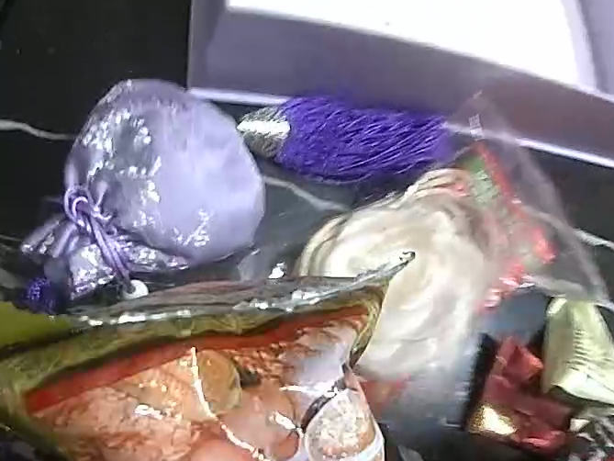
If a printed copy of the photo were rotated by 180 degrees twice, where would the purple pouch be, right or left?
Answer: Left
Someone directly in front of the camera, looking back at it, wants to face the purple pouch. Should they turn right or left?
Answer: Right
